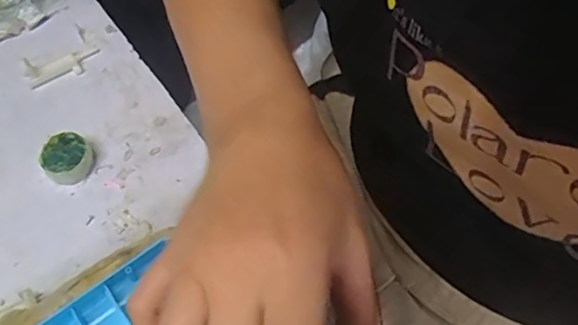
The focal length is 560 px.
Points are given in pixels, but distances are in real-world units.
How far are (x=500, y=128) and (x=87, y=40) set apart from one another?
0.332 m

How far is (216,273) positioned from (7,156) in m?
0.229

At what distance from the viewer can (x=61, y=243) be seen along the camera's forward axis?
33.7cm

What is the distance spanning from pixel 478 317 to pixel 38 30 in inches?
15.33

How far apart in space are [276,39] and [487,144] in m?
0.119

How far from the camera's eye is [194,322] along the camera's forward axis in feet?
0.737

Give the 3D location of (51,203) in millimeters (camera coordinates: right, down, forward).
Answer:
(-156, 27, 352)

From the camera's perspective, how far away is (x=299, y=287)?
8.57 inches

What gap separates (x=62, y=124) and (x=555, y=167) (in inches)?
12.10

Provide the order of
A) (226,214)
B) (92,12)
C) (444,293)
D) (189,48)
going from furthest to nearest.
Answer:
1. (92,12)
2. (444,293)
3. (189,48)
4. (226,214)

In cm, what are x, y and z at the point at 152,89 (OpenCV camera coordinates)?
(-10.3, -5.4, 40.9)

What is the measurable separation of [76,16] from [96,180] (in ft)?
0.554

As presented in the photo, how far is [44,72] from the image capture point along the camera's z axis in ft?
1.339

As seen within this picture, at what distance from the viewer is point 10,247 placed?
1.095 feet

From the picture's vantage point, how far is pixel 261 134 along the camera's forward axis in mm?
259

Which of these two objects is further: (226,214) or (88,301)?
(88,301)

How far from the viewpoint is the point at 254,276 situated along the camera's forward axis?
0.218m

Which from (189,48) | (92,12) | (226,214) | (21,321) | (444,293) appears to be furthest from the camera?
(92,12)

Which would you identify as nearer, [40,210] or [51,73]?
[40,210]

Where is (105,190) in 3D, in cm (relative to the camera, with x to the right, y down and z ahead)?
(-12.1, 1.8, 35.8)

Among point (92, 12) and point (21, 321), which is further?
point (92, 12)

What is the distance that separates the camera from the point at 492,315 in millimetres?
372

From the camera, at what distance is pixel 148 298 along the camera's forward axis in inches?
9.60
